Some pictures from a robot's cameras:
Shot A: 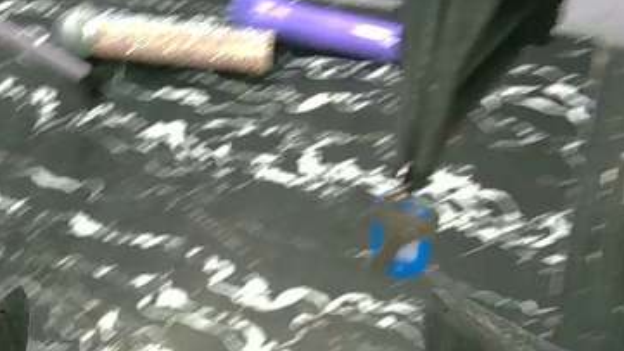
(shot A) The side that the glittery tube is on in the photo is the left.
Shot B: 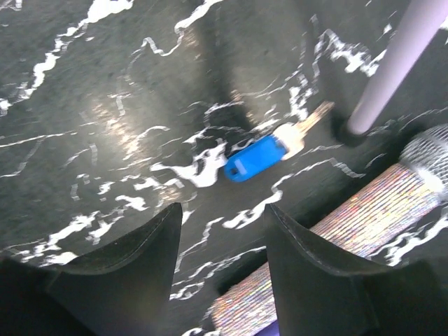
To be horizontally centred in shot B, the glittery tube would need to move left.
